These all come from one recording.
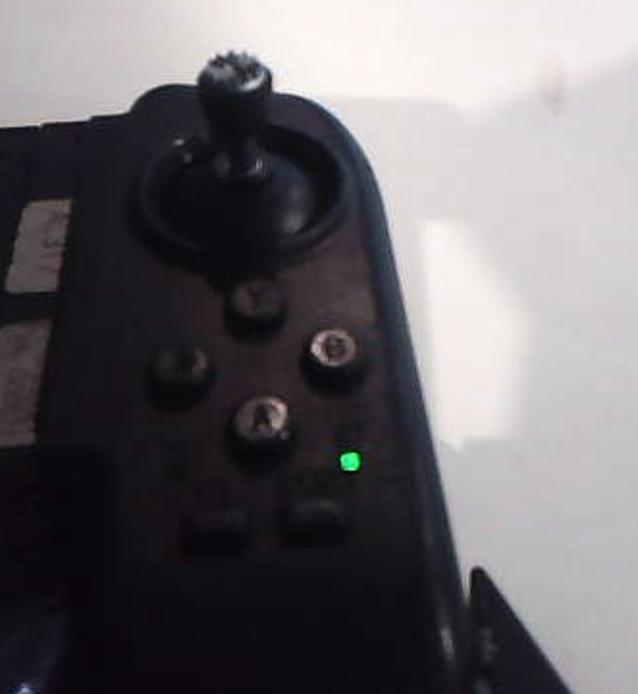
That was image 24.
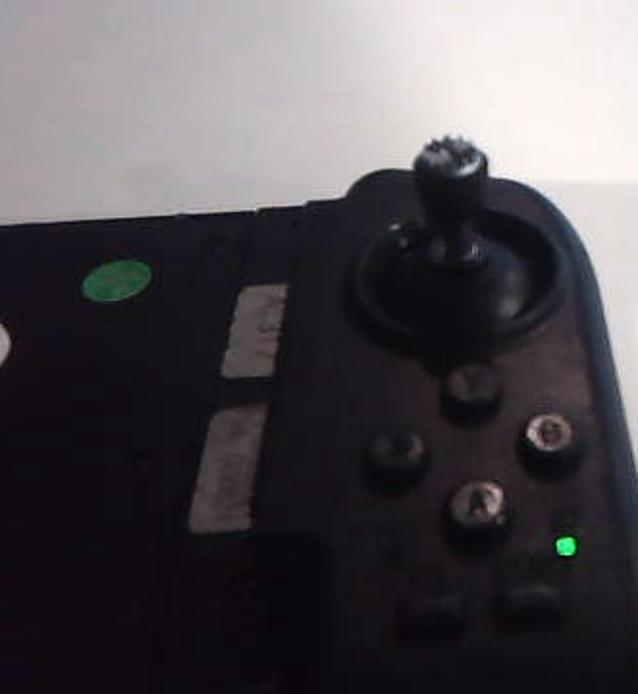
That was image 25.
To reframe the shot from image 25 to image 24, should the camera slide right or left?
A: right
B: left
A: right
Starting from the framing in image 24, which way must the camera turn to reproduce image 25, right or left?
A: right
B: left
B: left
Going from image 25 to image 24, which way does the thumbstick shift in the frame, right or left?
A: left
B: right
A: left
